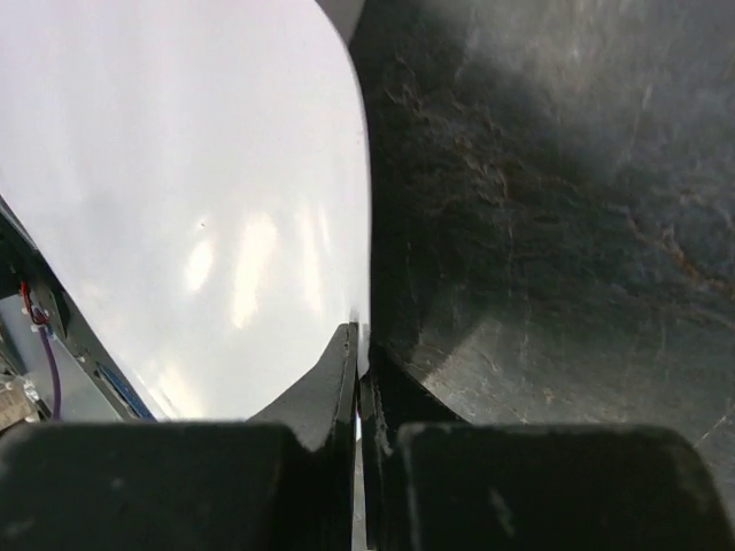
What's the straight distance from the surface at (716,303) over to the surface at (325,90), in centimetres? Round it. My estimate is 11 cm.
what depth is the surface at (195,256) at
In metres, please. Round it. 0.22 m, roughly.
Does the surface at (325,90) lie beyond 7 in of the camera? no
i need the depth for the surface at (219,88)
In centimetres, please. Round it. Somewhere near 17 cm.
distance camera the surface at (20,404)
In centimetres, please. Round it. About 81 cm.
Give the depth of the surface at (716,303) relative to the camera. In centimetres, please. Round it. It's 10 cm away.
